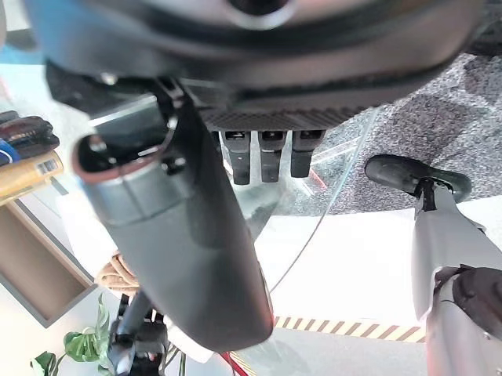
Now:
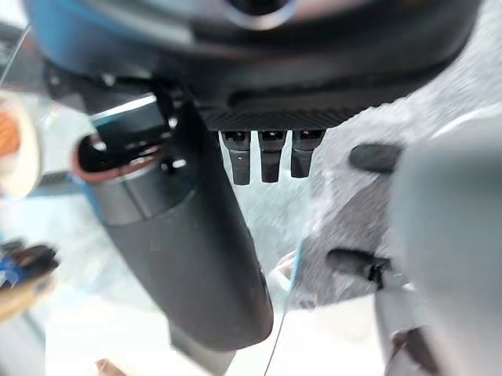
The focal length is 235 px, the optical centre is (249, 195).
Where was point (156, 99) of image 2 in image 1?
on the gripper
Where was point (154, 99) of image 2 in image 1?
on the gripper
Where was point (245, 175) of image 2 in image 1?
on the gripper
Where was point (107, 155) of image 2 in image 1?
on the gripper
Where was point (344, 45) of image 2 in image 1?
on the gripper
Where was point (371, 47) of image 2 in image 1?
on the gripper
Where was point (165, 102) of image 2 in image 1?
on the gripper
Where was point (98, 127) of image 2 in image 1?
on the gripper
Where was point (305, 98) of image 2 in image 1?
on the gripper
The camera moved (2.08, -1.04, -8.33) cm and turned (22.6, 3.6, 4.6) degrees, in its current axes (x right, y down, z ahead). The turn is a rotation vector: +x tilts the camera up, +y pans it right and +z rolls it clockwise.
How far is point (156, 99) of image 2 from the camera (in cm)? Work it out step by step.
Same point in image 1: it moves with the camera, so can't triangulate
Depth ≈ 5.7 cm
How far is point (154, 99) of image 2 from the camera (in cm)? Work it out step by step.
Same point in image 1: it moves with the camera, so can't triangulate
Depth ≈ 5.6 cm
